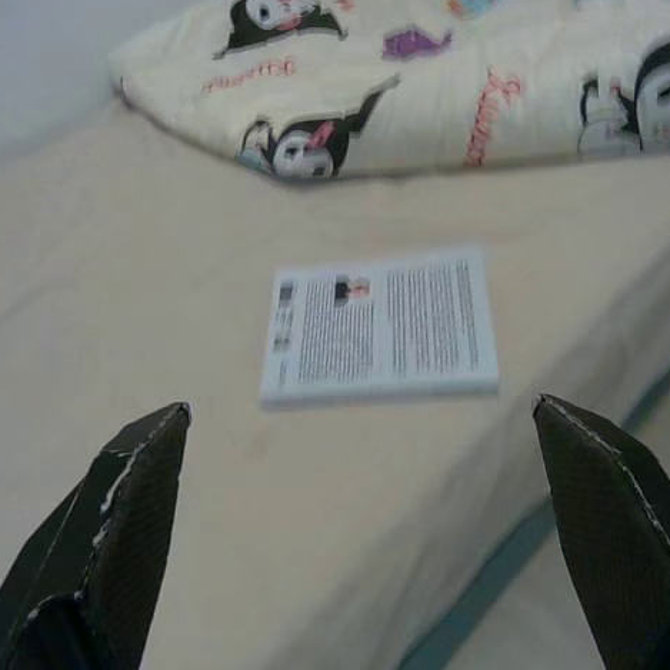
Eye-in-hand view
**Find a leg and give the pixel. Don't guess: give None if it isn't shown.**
None

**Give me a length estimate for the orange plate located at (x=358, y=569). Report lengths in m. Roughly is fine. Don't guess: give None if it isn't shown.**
None

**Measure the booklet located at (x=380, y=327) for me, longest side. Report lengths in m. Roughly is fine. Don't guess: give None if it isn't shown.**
0.20

